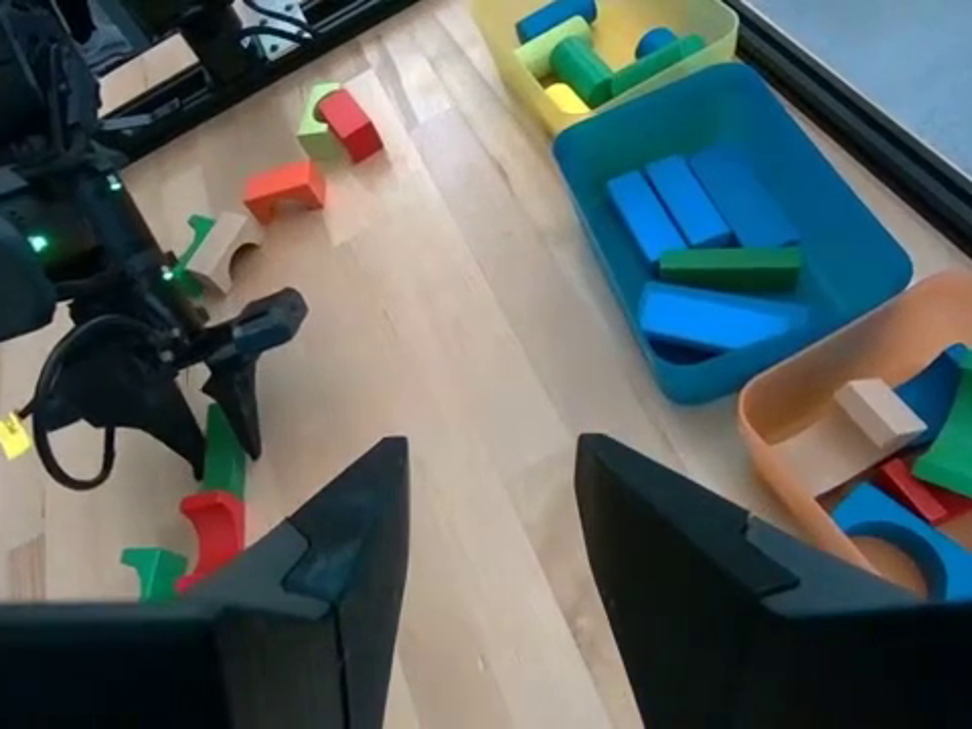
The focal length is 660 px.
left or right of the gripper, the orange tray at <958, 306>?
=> right
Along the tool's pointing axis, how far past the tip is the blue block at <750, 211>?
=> Roughly 31 cm.
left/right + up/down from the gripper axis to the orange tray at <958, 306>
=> Right: 23 cm and down: 3 cm.
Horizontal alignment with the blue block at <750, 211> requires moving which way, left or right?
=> Right.
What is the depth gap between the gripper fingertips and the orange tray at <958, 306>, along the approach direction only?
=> About 20 cm.
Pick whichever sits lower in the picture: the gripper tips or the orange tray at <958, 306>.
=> The gripper tips.
